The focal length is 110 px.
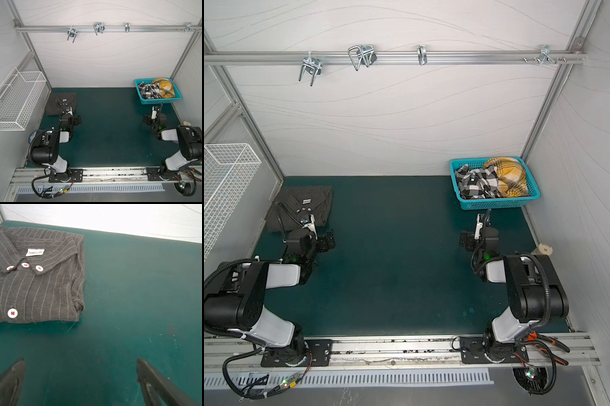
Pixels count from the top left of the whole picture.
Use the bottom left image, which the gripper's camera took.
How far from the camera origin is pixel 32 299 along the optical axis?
14.0cm

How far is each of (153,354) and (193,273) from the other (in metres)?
0.233

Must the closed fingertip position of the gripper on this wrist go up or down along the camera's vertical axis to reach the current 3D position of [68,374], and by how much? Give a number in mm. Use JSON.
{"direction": "down", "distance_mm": 30}

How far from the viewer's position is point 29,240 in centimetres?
20.9

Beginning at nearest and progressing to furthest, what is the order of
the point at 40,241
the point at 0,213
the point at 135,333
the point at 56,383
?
the point at 56,383
the point at 135,333
the point at 40,241
the point at 0,213

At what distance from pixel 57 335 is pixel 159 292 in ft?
0.681

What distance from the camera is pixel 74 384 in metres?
0.131

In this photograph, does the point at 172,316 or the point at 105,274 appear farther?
the point at 105,274

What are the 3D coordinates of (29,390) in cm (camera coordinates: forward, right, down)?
(11.6, -8.0, 9.0)

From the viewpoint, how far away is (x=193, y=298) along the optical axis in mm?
254

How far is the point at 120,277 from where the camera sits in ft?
0.817

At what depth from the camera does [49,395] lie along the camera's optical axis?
0.120m

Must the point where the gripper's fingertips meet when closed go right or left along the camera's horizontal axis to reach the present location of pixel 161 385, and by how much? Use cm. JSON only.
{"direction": "right", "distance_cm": 5.3}

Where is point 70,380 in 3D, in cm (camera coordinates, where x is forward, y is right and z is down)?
(13.2, -3.8, 8.4)

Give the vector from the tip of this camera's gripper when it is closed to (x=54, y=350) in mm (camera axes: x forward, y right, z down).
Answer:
(51, -45, 9)

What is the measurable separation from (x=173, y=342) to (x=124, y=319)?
0.074 m

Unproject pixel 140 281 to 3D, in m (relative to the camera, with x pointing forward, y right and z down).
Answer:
(0.254, 0.080, -0.046)

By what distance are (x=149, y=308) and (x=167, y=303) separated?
1.70 inches

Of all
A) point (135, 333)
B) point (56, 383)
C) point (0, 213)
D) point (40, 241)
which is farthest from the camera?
point (0, 213)

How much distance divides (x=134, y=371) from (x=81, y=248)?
0.775ft

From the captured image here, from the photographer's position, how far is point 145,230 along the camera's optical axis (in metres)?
0.376

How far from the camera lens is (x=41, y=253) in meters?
0.193

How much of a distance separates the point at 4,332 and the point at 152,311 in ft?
0.778

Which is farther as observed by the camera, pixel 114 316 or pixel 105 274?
pixel 105 274

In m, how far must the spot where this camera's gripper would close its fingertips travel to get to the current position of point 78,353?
0.060

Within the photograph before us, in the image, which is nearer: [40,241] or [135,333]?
[135,333]

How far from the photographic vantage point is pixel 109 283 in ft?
0.764
